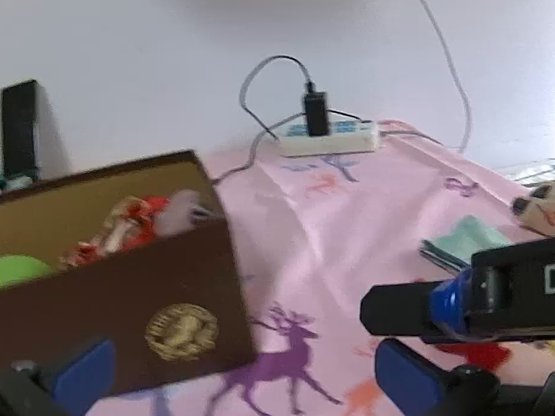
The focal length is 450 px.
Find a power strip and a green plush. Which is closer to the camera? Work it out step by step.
Power strip: at (347, 135), depth ≈ 70.0 cm
Green plush: at (11, 269), depth ≈ 33.7 cm
Compare the depths: 33.7 < 70.0
Closer to the camera: green plush
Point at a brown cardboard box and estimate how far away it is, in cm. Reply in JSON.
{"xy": [136, 296], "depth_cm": 26.0}
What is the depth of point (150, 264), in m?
0.256
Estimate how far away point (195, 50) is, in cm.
72.4
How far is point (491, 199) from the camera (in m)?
0.485
